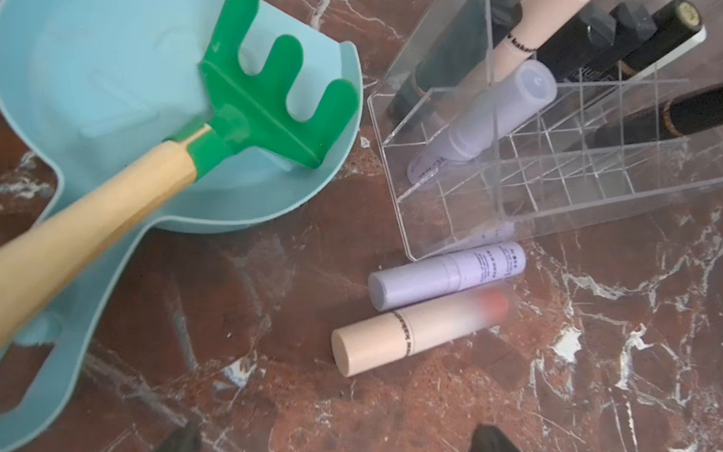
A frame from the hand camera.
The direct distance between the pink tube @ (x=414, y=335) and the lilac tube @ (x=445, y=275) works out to 0.03 m.
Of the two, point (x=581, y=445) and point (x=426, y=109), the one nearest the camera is point (x=426, y=109).
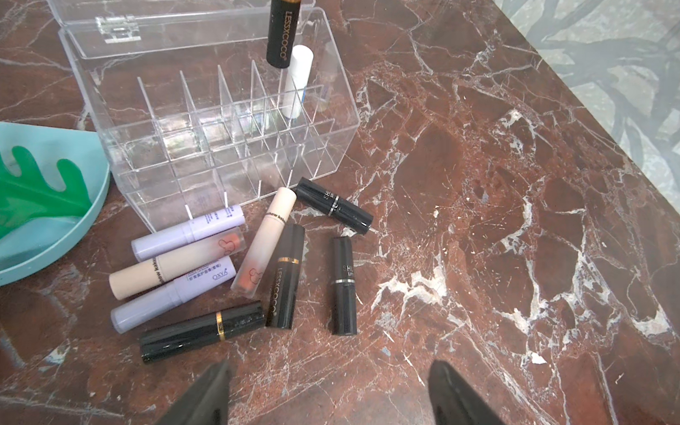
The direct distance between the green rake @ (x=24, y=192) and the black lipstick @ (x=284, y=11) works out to 0.22 m.
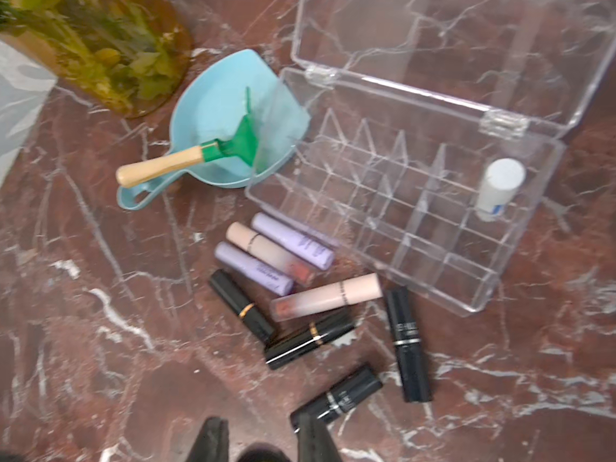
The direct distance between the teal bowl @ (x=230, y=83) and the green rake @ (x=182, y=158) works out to 0.11 m.
